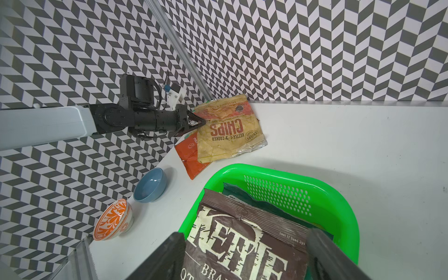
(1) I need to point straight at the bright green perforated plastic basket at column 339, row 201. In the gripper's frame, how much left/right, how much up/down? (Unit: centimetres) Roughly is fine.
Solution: right 14 cm, down 7 cm
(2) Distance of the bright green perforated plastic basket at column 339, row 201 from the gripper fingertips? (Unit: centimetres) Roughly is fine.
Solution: 19 cm
